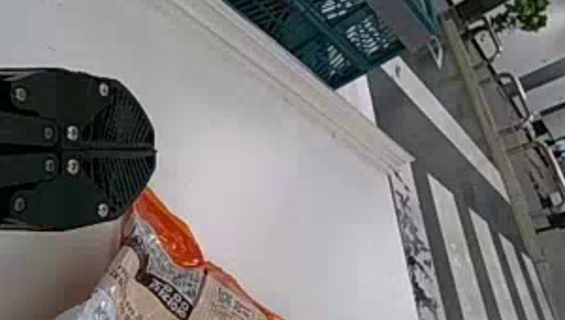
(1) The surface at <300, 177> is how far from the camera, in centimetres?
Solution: 42.7 cm
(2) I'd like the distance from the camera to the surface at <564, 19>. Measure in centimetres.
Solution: 871.1 cm
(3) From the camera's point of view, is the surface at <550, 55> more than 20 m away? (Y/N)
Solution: N
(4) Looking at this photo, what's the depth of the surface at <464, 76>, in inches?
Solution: 277.6 in
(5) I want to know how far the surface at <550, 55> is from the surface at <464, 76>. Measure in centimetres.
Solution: 403.1 cm
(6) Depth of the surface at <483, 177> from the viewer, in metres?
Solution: 5.130 m
